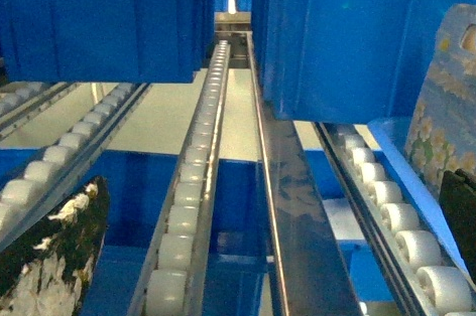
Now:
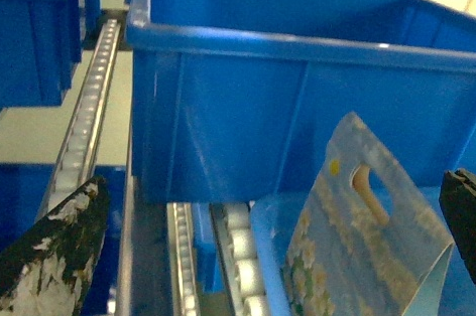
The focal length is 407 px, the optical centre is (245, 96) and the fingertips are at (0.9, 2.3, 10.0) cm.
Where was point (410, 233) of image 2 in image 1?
out of view
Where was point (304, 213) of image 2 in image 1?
[419, 102]
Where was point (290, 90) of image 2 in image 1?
[399, 9]
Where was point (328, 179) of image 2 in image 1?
[439, 57]
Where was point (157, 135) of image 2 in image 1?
[289, 52]
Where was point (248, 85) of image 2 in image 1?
[363, 4]
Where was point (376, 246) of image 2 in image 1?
out of view
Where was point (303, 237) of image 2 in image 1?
[419, 121]
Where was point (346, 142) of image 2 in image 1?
[453, 20]
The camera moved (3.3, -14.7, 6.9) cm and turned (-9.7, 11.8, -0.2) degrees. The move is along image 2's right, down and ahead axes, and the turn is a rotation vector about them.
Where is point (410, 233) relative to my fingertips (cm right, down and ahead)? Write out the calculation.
Same point in image 1: out of view, so can't triangulate
Estimated depth ≈ 19.8 cm
Right of the camera ≈ 8.1 cm
Down from the camera ≈ 6.8 cm
From the fingertips = (right, down, depth) - fingertips = (8.1, 6.8, 19.8) - (0.9, 2.3, 10.0) = (7.2, 4.5, 9.8) cm
If I closed now, would that point be between the fingertips? no
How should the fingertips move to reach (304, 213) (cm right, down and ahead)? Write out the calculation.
Same point in image 1: (419, 102)
Lens distortion: small
Without the rotation = (419, 102) rotated by (9.7, -11.8, 0.2) degrees = (328, 35)
Shift in y = 35 - 213 = -178 px
Pixels from centre = 35 - 96 = -61 px
Depth = (focal length × move down - pixels from centre × move ahead) / shift = (407 × (-14.7) - (-61) × 6.9) / (-178) = (-5982.9 - (-420.9)) / (-178) = -5562 / (-178) = 31.2 cm
Right of the camera = (x - centre x) × depth / focal length = (304 - 245) × 31.2 / 407 = 4.5 cm
Down from the camera = (y - centre y) × depth / focal length = (213 - 96) × 31.2 / 407 = 9.0 cm
From the fingertips = (right, down, depth) - fingertips = (4.5, 9.0, 31.2) - (0.9, 2.3, 10.0) = (3.6, 6.7, 21.2) cm
If I closed now, would that point be between the fingertips? no
